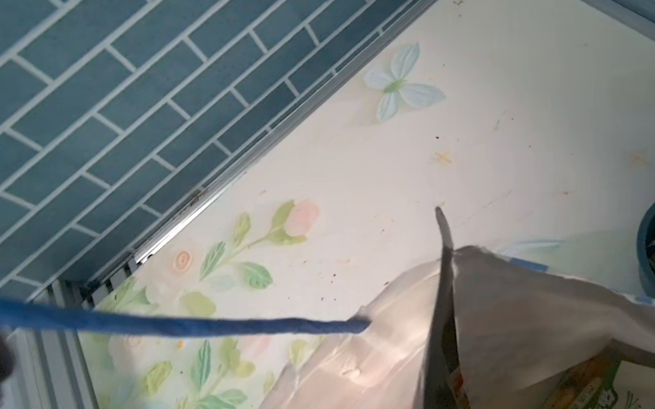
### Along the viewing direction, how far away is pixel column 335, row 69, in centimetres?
63.6 cm.

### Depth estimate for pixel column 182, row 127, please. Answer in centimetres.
I'd estimate 58.7 cm.

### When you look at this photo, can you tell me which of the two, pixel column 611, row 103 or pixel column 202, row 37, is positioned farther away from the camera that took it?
Farther: pixel column 202, row 37

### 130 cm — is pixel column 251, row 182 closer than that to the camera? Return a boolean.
true

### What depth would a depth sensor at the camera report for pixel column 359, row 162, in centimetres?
Around 52.4 cm.

